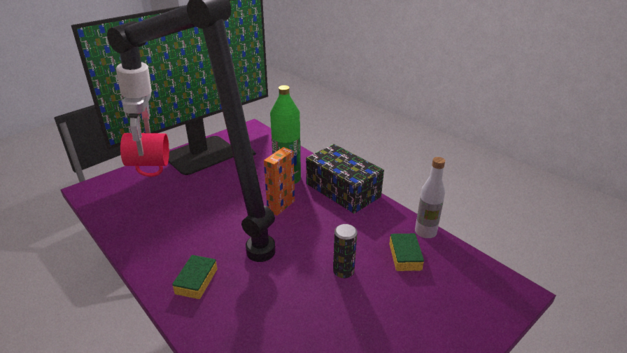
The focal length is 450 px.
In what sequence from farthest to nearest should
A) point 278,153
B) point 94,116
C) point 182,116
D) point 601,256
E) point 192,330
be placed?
point 601,256
point 94,116
point 182,116
point 278,153
point 192,330

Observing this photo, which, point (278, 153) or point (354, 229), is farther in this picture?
point (278, 153)

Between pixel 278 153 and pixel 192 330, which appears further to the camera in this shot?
pixel 278 153

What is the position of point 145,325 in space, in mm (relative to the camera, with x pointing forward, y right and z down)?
(2100, -786, 695)

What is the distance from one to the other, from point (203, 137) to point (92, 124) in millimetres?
879

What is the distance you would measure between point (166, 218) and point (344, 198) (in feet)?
1.686

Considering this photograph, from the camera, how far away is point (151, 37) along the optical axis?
0.967m

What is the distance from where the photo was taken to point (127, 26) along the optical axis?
0.999 meters

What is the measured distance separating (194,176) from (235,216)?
0.264 m

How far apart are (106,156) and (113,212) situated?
105.0 centimetres

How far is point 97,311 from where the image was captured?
7.109ft

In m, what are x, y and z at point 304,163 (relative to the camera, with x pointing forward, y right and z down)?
(1.530, -0.030, -0.044)

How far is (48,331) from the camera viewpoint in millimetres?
2071

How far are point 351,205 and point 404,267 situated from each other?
0.261 metres

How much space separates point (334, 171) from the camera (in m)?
1.310

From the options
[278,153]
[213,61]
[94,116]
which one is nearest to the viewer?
[213,61]

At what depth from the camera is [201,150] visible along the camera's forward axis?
5.153ft

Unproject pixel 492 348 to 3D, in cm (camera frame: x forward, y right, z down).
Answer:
(93.7, 37.4, 35.8)

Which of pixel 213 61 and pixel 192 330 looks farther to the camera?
pixel 192 330

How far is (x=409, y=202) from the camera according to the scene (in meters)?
2.890

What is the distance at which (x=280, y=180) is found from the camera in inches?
49.16

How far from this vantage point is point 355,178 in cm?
128.0

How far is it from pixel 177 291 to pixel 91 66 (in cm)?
64.6
